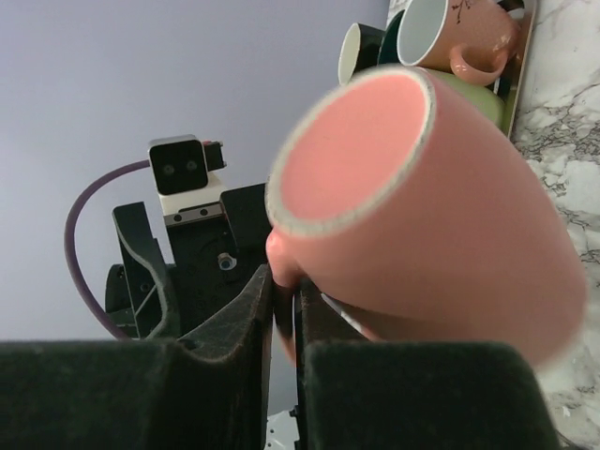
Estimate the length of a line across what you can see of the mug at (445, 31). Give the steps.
Actual size ≈ 11.7 cm
Edges: (402, 20), (514, 50)
Apparent size = √((514 − 402)² + (50 − 20)²) = 116 px
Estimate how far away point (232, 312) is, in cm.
9.6
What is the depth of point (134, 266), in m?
0.244
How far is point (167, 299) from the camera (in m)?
0.180
